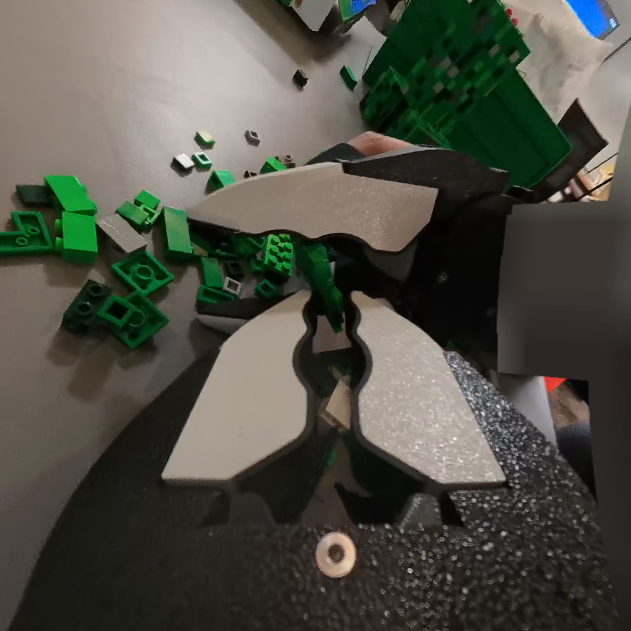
> Is pixel (428, 385) nearer than 16 centimetres to the camera or not? Reply YES or NO.
YES.
> Is the large green build at (452, 89) nearer than 20 centimetres to the camera or not? Reply YES or NO.
NO.
> Is pixel (104, 57) nearer than 7 centimetres to the camera or not? Reply YES or NO.
NO.
> Is pixel (289, 61) nearer than 15 centimetres to the camera or not? Reply YES or NO.
NO.
> Is pixel (495, 156) nearer than 70 centimetres to the camera or not? Reply YES or NO.
YES.
> Is pixel (190, 98) nearer than 10 centimetres to the camera or not? Reply YES or NO.
NO.
> So how far away from us is pixel (2, 526) in this picture? No need to be exact.
9 centimetres.
